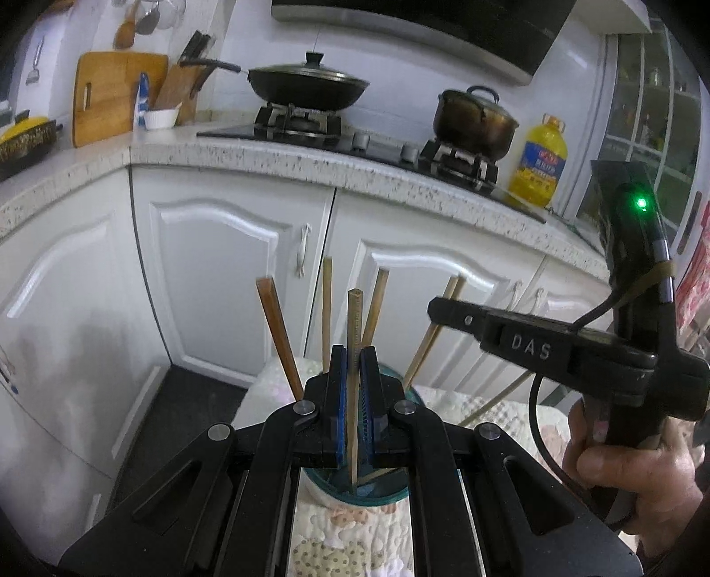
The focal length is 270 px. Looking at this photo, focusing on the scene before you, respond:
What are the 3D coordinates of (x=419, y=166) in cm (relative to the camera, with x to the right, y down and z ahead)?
(12.6, -23.8, 48.6)

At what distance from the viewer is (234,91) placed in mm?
742

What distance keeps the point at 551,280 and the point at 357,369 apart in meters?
0.576

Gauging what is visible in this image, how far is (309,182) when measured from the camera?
0.412 m

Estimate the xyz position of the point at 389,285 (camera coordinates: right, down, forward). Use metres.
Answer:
(0.065, -0.006, 0.522)

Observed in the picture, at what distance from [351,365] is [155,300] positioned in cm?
70.1

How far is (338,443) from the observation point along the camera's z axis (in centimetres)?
6.9

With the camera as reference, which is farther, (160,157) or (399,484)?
(160,157)

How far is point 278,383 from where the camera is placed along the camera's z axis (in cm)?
34.4

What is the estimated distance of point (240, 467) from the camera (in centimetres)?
6.1

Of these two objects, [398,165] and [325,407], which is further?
[398,165]

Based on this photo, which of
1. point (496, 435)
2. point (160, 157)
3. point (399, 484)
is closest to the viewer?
point (496, 435)

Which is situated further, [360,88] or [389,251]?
[360,88]

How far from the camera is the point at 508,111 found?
732 millimetres

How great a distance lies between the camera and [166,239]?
0.482m

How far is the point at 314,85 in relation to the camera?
478 mm

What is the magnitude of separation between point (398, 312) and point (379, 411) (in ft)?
1.604

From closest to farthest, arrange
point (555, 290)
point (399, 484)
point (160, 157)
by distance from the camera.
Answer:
point (399, 484) < point (160, 157) < point (555, 290)

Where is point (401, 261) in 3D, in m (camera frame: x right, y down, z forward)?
(0.084, -0.049, 0.494)

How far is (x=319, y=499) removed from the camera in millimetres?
227

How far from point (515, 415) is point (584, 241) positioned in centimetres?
54.3

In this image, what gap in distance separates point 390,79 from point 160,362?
46.59 inches

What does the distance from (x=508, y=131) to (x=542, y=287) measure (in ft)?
1.284
